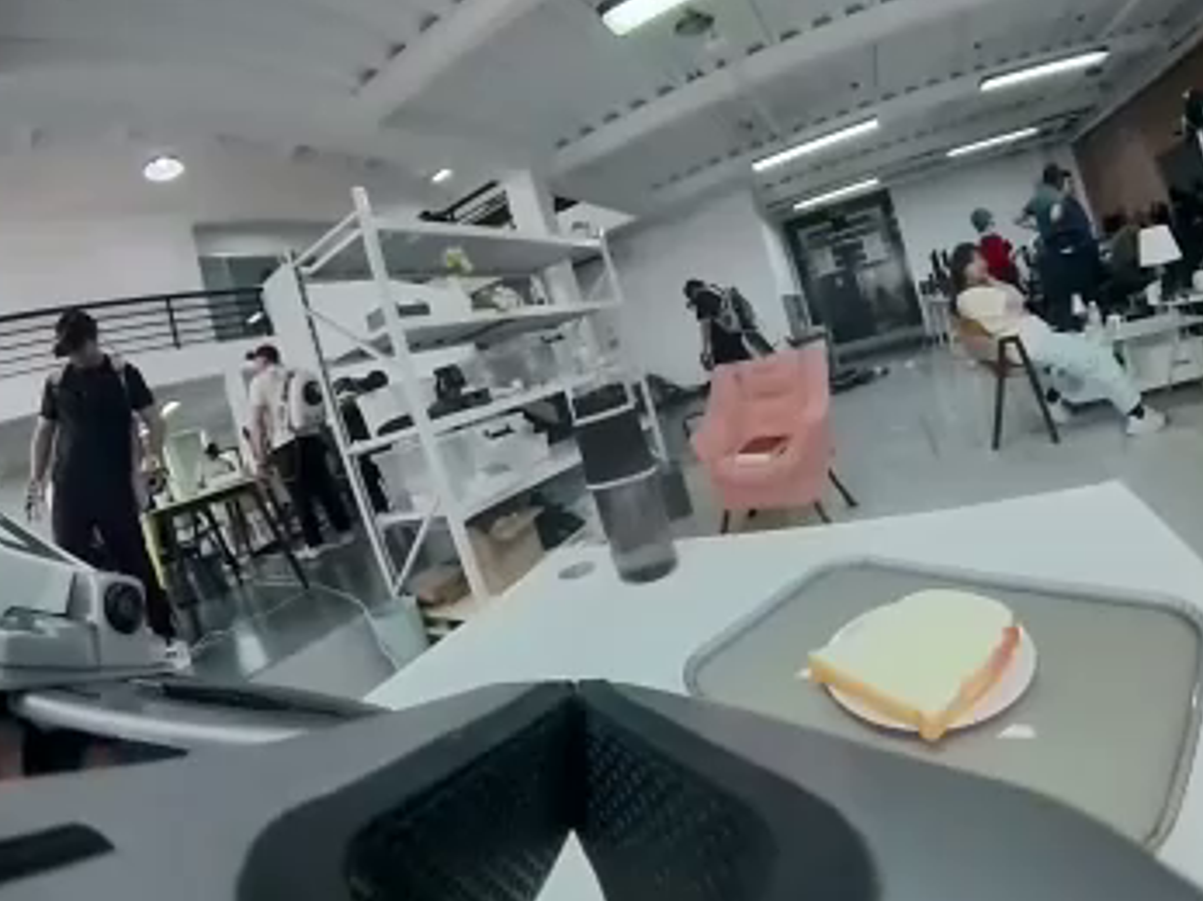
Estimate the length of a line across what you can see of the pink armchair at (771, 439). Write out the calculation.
Real size ~ 63.7 cm
Endpoints: (698, 454), (831, 428)
Apparent size = sqrt((831 - 698)**2 + (454 - 428)**2) = 136 px
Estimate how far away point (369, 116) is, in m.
2.617
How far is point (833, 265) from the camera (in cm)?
558.6
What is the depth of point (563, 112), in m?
3.656
